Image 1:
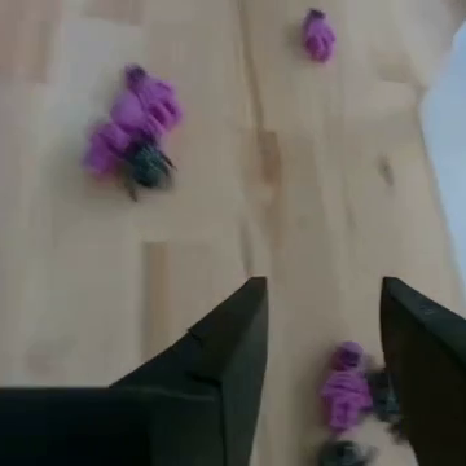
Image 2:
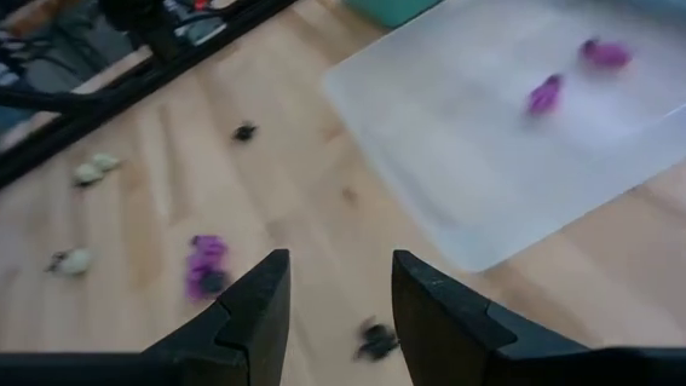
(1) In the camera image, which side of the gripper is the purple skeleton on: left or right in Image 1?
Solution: Right
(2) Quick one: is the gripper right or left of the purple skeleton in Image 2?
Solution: Right
